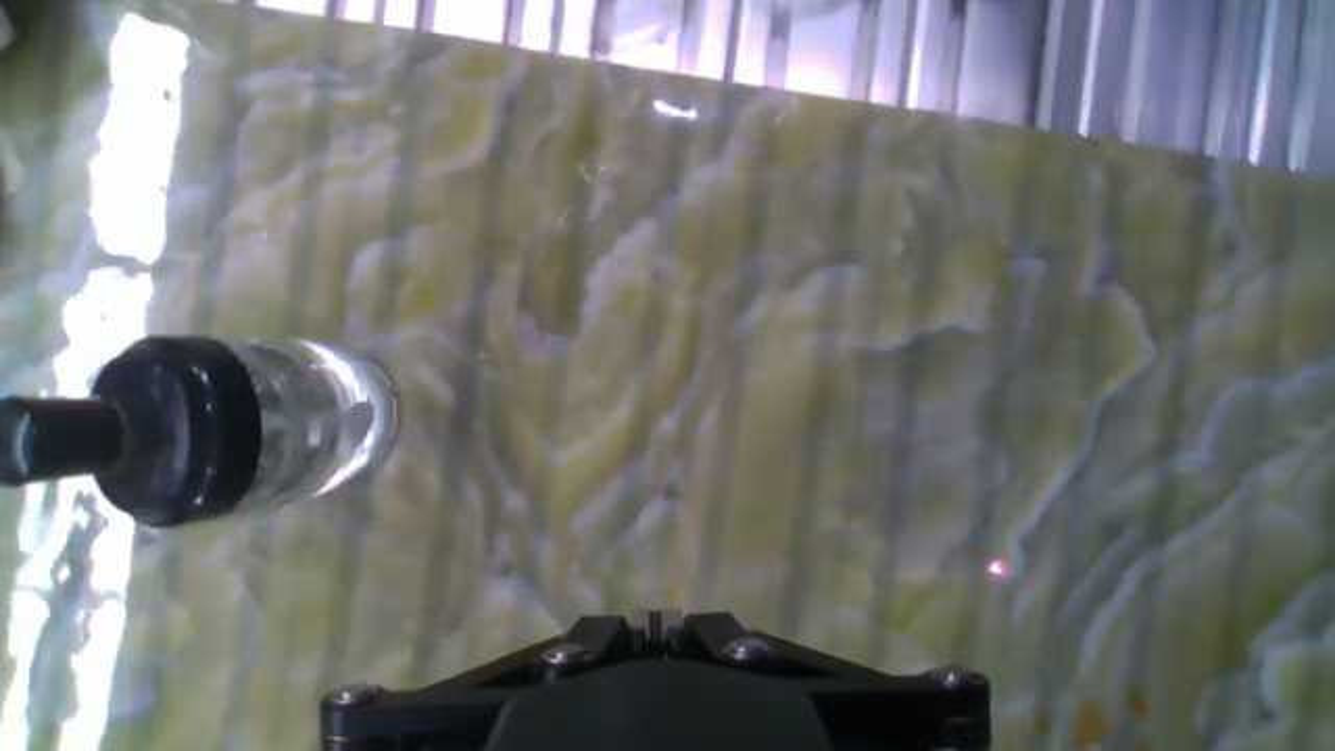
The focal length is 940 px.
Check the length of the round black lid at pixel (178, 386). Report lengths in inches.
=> 2.4 in
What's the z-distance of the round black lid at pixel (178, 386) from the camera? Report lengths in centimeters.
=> 30.1 cm
